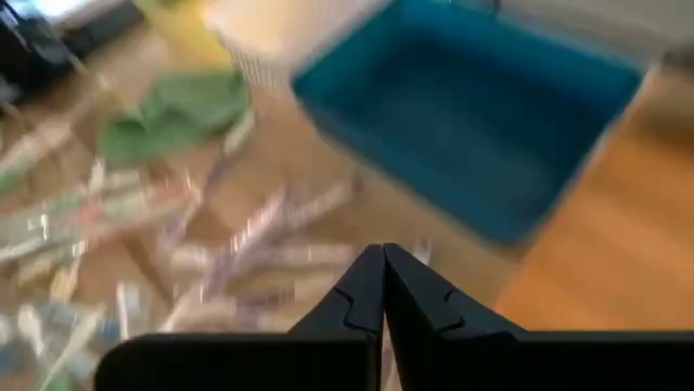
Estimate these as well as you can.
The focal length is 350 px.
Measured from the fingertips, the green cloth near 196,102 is 16 in away.
